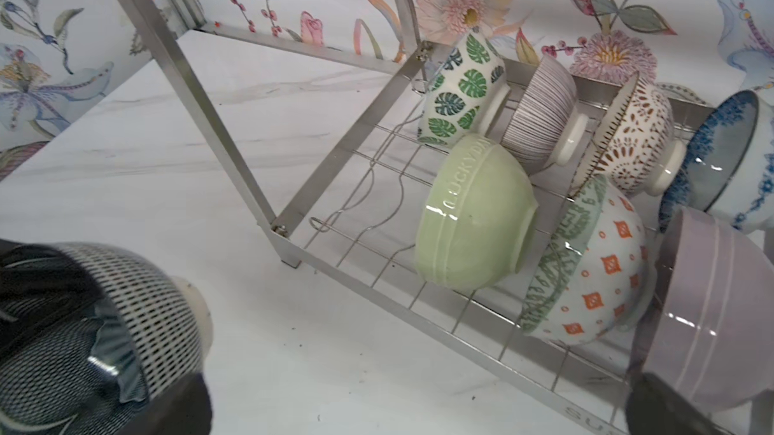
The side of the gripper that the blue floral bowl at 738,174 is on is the right.
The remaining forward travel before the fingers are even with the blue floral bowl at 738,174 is 17.6cm.
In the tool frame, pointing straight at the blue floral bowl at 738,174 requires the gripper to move down.
